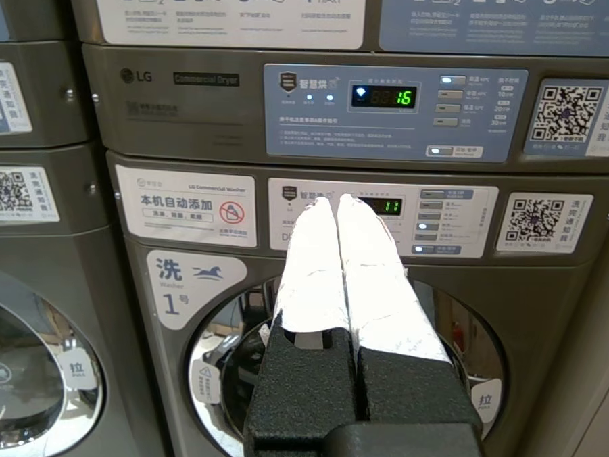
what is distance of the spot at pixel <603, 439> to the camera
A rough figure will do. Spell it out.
Seven hundred eighty-seven millimetres.
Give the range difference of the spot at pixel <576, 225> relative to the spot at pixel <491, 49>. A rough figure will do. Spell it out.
One hundred fifteen millimetres.
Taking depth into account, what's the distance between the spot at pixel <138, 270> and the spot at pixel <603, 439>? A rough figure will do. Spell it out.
Eight hundred forty-three millimetres.
